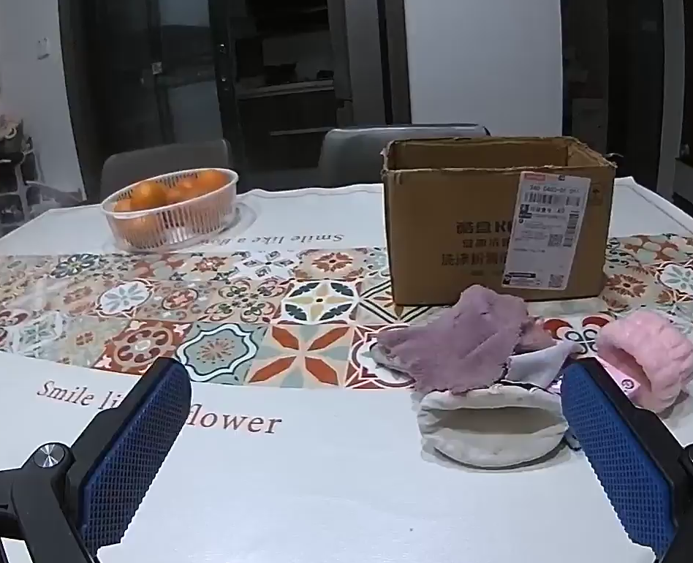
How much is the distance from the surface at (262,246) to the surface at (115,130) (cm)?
169.5 cm
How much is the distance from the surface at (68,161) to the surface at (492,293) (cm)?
215.5 cm
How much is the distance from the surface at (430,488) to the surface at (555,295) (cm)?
27.0 cm
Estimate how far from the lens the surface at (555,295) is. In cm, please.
44.8 cm
